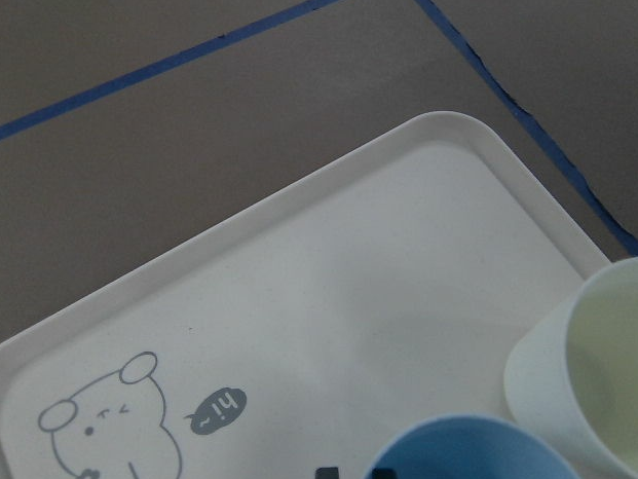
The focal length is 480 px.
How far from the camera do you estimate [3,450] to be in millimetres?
218

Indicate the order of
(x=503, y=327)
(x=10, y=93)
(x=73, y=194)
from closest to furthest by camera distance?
(x=503, y=327) < (x=73, y=194) < (x=10, y=93)

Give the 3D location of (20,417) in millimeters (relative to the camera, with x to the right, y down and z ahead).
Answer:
(-140, 84, 224)

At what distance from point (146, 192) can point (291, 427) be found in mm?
151

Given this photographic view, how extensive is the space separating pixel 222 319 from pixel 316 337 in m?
0.05

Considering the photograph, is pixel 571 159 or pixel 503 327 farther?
pixel 571 159

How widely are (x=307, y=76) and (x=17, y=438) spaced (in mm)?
250

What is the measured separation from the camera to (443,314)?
9.61 inches

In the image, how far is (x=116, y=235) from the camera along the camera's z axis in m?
0.26

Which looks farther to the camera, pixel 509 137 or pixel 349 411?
pixel 509 137

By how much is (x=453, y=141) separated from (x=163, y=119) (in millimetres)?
174

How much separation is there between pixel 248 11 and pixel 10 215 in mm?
196

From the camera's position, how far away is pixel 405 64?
0.31m

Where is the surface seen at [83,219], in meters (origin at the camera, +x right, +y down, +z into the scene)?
(-0.130, -0.011, 0.266)

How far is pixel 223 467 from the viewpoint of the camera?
217mm

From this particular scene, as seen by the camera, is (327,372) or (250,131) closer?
(327,372)

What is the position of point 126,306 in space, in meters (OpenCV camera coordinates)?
(-0.098, 0.034, 0.243)

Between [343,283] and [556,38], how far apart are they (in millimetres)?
222

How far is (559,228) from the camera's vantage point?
0.26 metres

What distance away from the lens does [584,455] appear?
0.17 meters

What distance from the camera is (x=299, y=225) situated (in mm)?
262

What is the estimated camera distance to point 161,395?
0.23 metres

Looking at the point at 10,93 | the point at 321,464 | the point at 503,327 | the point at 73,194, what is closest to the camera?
the point at 321,464
